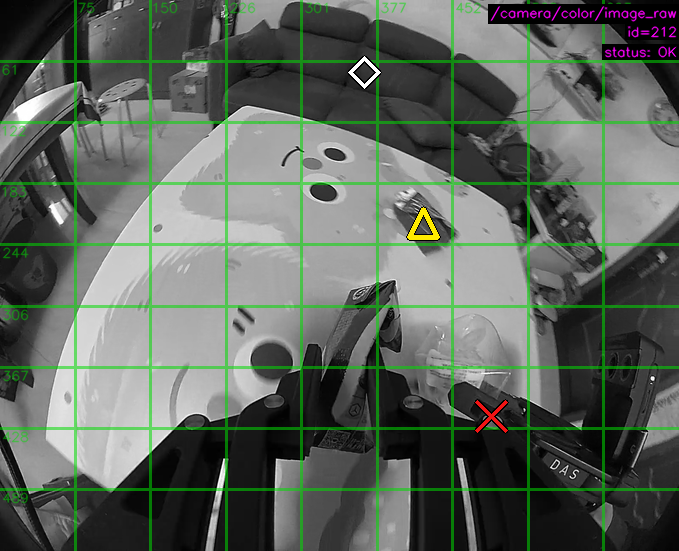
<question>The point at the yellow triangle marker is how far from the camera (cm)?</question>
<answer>It's roughly 33.9cm from the lens.</answer>
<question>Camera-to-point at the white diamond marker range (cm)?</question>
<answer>Estimated at 129.1cm.</answer>
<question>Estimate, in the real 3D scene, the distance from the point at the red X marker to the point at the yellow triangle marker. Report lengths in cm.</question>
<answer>Best guess: 30.9cm.</answer>
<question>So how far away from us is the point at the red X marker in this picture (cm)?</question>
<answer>6.8cm or so.</answer>
